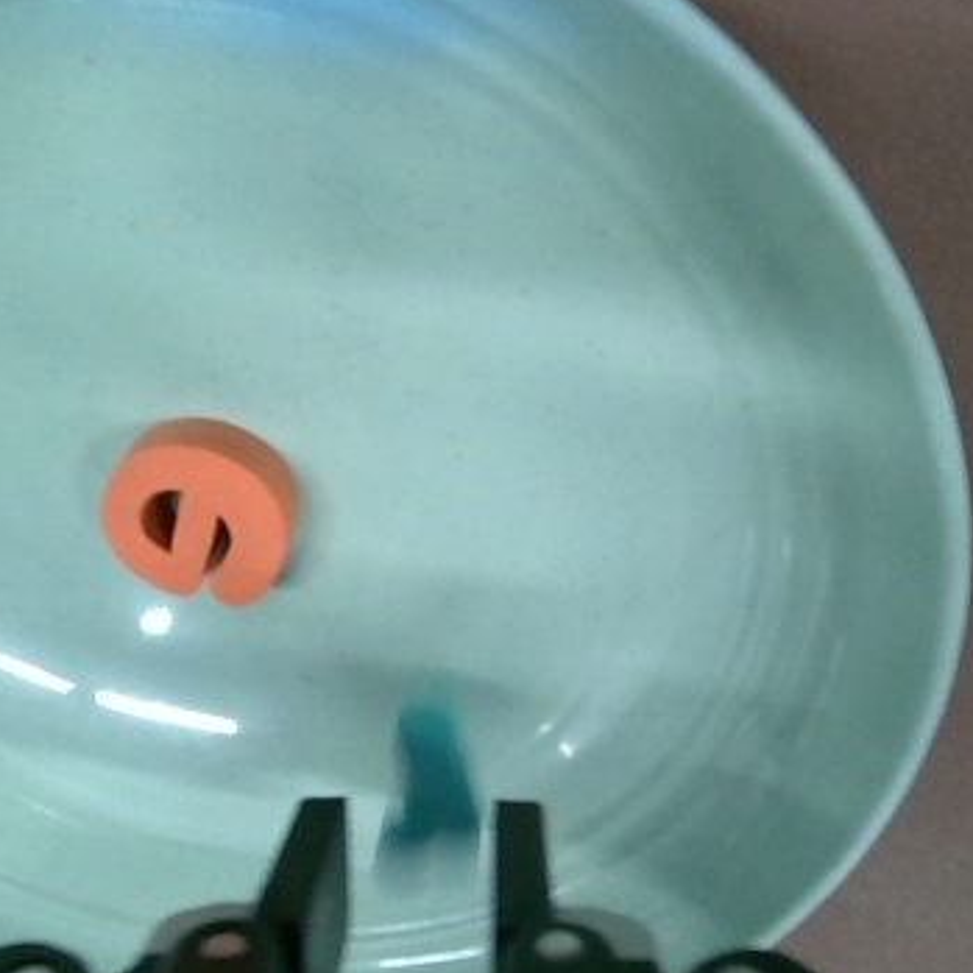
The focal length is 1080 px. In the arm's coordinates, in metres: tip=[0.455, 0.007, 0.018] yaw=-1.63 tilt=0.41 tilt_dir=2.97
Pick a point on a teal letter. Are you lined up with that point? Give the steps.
Teal letter: at (430, 779)
Where the gripper would land: (435, 790)
Offset right in the image ≈ -0.001 m
Offset up in the image ≈ 0.003 m
Image right, in the arm's axes = (cos(yaw), sin(yaw)) = (cos(-1.63), sin(-1.63)) = (-0.059, -0.998)
Image up, in the arm's axes = (-sin(yaw), cos(yaw)) = (0.998, -0.059)
Move = offset right × image right + offset up × image up = -0.001 × (-0.059, -0.998) + 0.003 × (0.998, -0.059) = (0.003, 0.001) m
Target = tip + move = (0.455, 0.007) + (0.003, 0.001) = (0.458, 0.008) m
Distance to move = √(0.003² + 0.001²) = 0.003 m
Lined up (within 0.02 m)? 0.003 < 0.02, so yes
